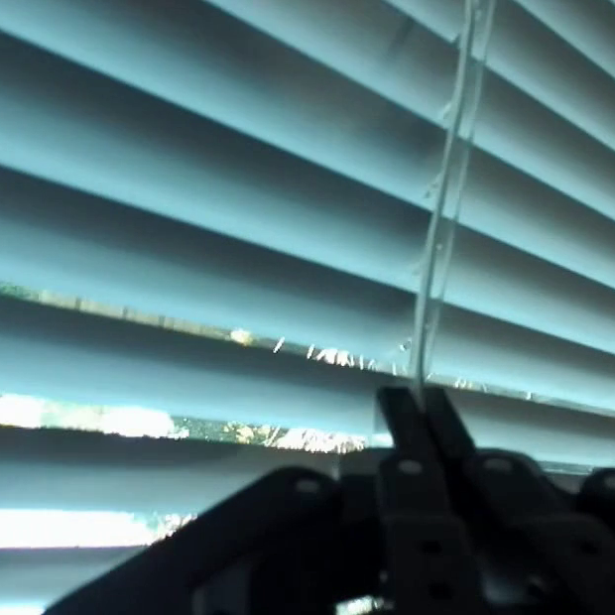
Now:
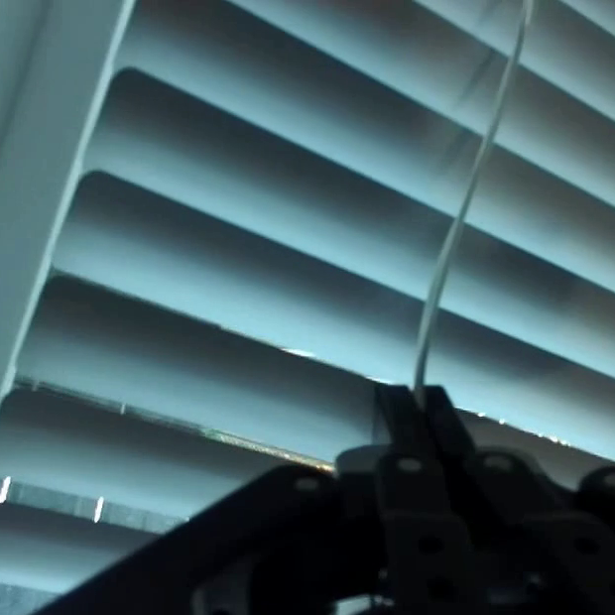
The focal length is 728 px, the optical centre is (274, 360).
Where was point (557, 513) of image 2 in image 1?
on the gripper
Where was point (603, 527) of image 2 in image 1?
on the gripper
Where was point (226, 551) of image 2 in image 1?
on the gripper
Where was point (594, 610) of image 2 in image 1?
on the gripper
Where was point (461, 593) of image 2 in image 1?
on the gripper
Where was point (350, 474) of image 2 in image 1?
on the gripper
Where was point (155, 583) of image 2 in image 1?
on the gripper
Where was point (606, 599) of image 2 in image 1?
on the gripper
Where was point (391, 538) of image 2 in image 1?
on the gripper
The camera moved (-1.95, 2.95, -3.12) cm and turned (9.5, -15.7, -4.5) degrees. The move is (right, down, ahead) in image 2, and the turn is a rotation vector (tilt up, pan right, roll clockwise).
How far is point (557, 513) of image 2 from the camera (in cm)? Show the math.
Match in image 1: it moves with the camera, so can't triangulate
Depth by eye ≈ 10.6 cm
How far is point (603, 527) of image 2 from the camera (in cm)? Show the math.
Match in image 1: it moves with the camera, so can't triangulate
Depth by eye ≈ 10.2 cm
